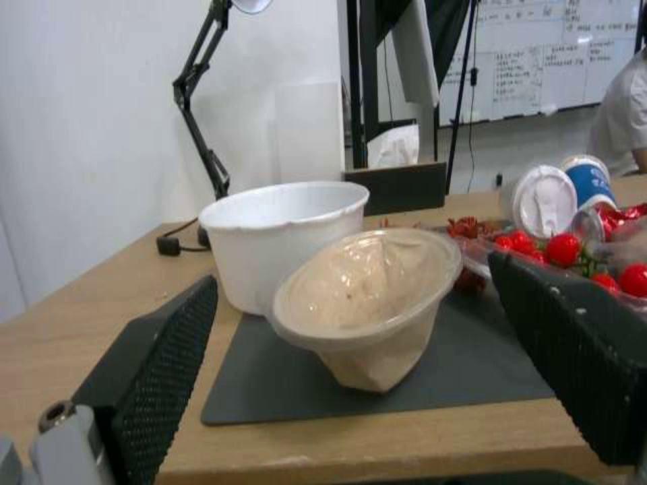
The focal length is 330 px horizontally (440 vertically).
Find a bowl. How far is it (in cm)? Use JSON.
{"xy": [263, 231], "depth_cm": 33.5}
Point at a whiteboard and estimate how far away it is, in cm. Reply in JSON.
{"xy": [549, 54], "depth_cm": 237.7}
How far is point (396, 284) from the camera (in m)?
0.34
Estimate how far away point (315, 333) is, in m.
0.21
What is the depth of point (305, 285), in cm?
29.9
